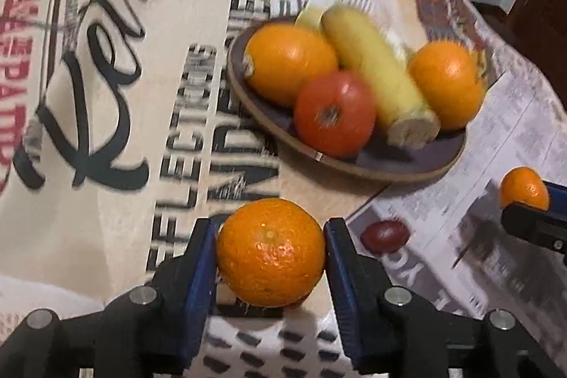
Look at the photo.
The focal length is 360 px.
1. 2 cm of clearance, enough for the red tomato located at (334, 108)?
No.
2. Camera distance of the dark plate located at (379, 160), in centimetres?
~22.2 cm.
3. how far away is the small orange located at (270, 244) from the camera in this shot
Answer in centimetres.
~10.4 cm.
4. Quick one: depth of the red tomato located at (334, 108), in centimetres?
~18.5 cm.
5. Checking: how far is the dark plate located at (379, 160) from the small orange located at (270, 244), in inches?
~5.5 in.
